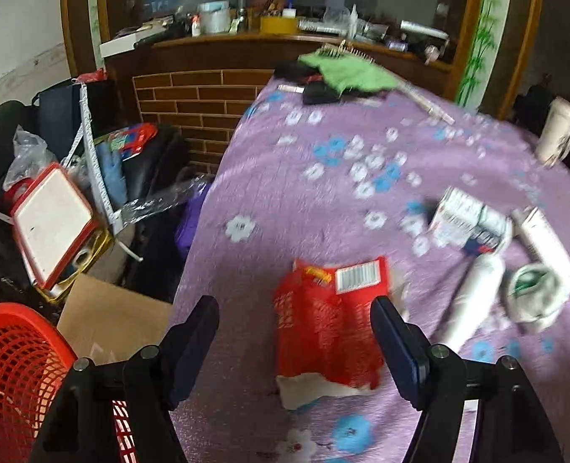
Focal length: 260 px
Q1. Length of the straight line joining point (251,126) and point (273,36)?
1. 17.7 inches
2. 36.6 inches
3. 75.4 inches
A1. 1

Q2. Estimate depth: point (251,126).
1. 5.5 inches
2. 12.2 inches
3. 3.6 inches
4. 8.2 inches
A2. 2

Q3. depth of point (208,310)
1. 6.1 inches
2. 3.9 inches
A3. 2

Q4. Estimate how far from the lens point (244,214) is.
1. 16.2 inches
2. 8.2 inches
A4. 2

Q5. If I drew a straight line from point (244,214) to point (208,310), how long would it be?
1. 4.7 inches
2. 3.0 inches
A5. 1

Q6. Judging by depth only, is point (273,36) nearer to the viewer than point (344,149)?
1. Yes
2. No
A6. 2

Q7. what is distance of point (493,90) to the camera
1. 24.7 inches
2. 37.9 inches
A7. 1

